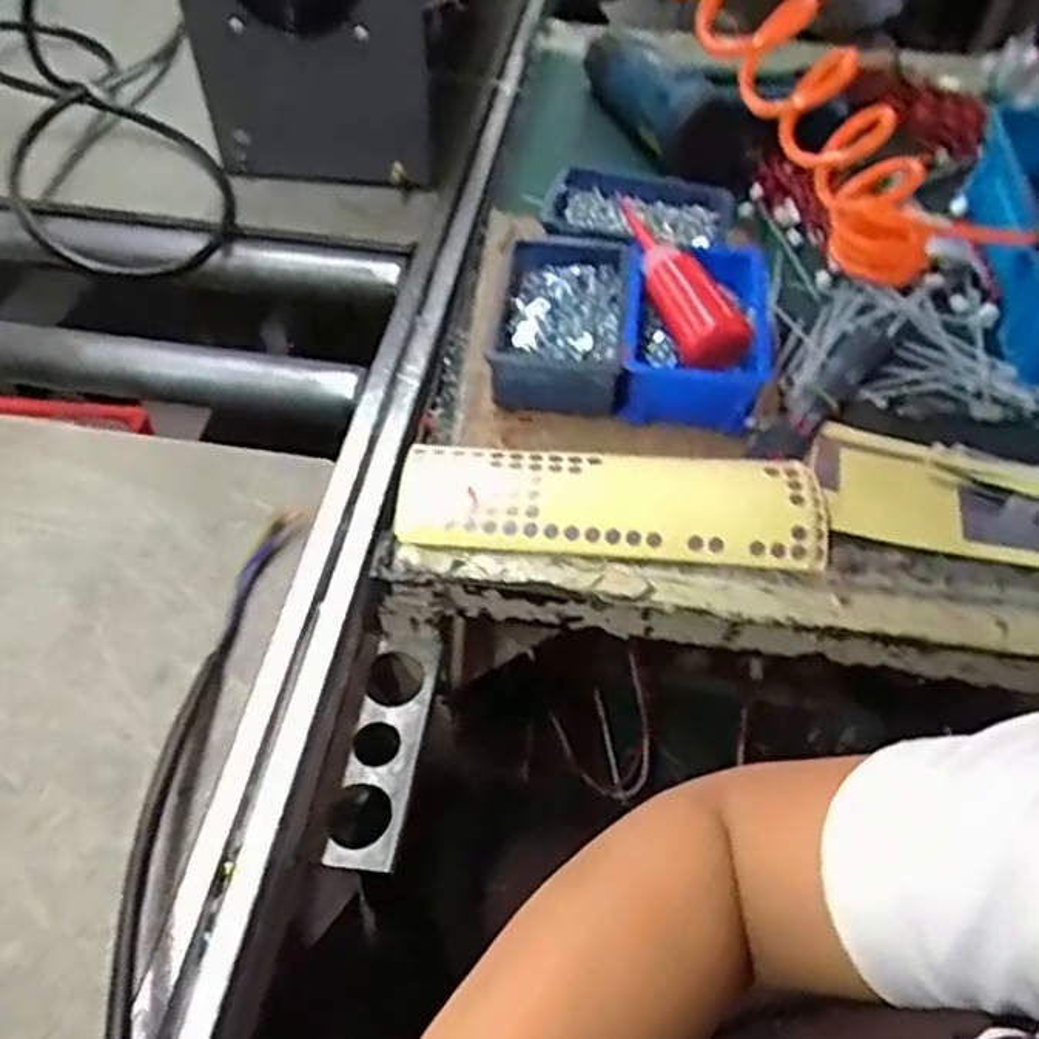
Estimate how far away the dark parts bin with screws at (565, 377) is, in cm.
64.7
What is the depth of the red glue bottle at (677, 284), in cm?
65.6
